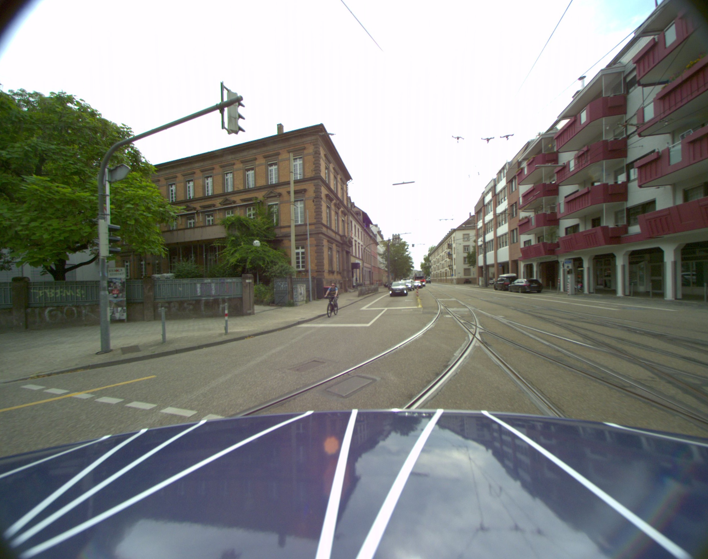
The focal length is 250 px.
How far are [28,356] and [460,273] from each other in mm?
73468

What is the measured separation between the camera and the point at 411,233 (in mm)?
37897

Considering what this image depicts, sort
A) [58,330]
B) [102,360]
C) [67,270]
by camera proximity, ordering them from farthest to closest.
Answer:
[67,270] → [58,330] → [102,360]

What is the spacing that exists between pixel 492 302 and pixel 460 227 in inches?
2283

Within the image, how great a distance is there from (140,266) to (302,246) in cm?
1825

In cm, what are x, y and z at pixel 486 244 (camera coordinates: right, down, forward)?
(2130, -561, 4056)

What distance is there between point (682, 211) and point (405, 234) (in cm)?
2789

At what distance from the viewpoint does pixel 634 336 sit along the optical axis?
6828 mm

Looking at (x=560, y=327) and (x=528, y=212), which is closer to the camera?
(x=560, y=327)

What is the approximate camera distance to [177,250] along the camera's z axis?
93.8ft

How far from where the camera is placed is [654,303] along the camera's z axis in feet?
45.4

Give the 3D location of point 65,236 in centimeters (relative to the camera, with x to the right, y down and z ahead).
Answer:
(-892, -133, 787)

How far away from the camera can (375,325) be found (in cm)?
1037

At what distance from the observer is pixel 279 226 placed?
2439 cm

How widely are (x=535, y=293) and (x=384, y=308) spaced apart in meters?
18.5

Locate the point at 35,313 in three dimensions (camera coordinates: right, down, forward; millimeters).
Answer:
(-11448, 1213, 9094)

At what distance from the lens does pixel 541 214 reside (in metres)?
23.7

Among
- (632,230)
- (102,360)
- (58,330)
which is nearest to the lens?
(102,360)

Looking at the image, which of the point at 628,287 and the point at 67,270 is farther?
the point at 67,270

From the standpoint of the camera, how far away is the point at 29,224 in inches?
305

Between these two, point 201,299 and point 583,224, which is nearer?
point 201,299

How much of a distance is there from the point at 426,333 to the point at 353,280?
26.2 meters

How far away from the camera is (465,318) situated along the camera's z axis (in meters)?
10.8
